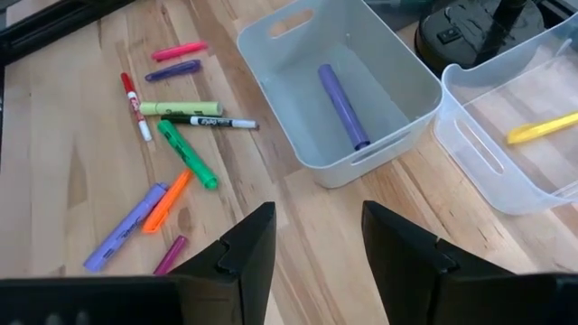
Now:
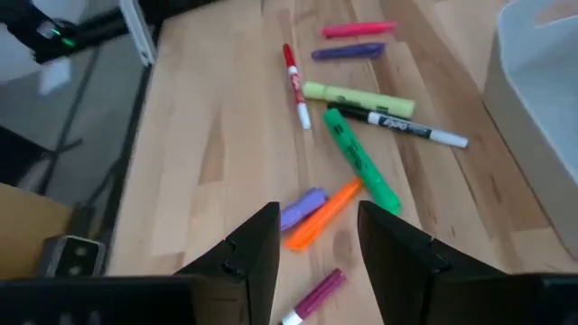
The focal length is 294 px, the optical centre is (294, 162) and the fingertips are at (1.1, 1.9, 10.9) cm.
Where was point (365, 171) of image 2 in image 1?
[189, 161]
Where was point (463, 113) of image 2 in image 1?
[254, 103]
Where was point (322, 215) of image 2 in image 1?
[165, 202]
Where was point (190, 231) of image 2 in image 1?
[66, 248]
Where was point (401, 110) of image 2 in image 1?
[210, 110]
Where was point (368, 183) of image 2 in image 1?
[193, 169]
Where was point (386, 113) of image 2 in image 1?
[202, 115]
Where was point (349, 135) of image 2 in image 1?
[176, 138]
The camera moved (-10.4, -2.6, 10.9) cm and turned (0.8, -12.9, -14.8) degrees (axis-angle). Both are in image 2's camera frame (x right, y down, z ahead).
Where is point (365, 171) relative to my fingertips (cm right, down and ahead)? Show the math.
In image 1: (189, 161)
Lens distortion: small
Without the rotation = (189, 161) rotated by (-0.8, 12.9, 14.8) degrees = (262, 148)
Parallax in x = 262 − 365 = -103 px
Pixels from centre = 262 − 294 = -32 px
Depth = (focal length × move right − pixels from centre × move ahead) / parallax = (294 × (-10.4) − (-32) × 10.9) / (-103) = (-3057.6 − (-348.8)) / (-103) = -2708.8 / (-103) = 26.3 cm
Right of the camera = (x − centre x) × depth / focal length = (365 − 294) × 26.3 / 294 = 6.4 cm
Down from the camera = (y − centre y) × depth / focal length = (171 − 162) × 26.3 / 294 = 0.8 cm
Offset = (right, down, depth) − fingertips = (6.4, 0.8, 26.3) − (1.1, 1.9, 10.9) = (5.3, -1.1, 15.4) cm
If I closed now, would that point be between the fingertips? no
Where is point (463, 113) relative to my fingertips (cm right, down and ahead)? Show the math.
In image 1: (254, 103)
Lens distortion: small
Without the rotation = (254, 103) rotated by (-0.8, 12.9, 14.8) degrees = (336, 107)
Parallax in x = 336 − 463 = -127 px
Pixels from centre = 336 − 294 = 42 px
Depth = (focal length × move right − pixels from centre × move ahead) / parallax = (294 × (-10.4) − 42 × 10.9) / (-127) = (-3057.6 − 457.8) / (-127) = -3515.4 / (-127) = 27.7 cm
Right of the camera ≈ 16.2 cm
Down from the camera ≈ -4.7 cm
Offset = (right, down, depth) − fingertips = (16.2, -4.7, 27.7) − (1.1, 1.9, 10.9) = (15.1, -6.6, 16.8) cm
If I closed now, would that point be between the fingertips? no
